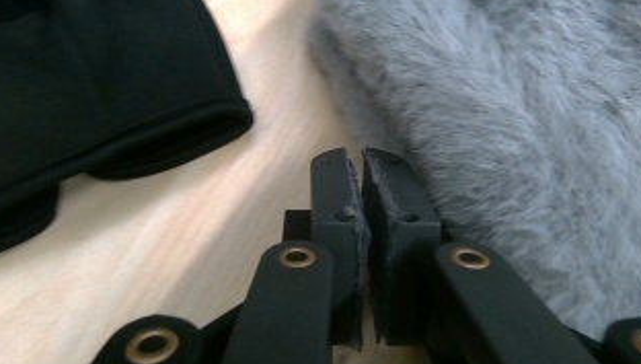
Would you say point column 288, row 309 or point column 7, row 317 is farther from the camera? point column 7, row 317
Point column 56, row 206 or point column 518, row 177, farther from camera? point column 56, row 206
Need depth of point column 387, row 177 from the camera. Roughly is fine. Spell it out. ninety-one millimetres
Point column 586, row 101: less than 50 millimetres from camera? no
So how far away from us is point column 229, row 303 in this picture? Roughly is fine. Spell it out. one hundred fifteen millimetres
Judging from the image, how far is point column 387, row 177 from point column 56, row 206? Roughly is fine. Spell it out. eighty-five millimetres
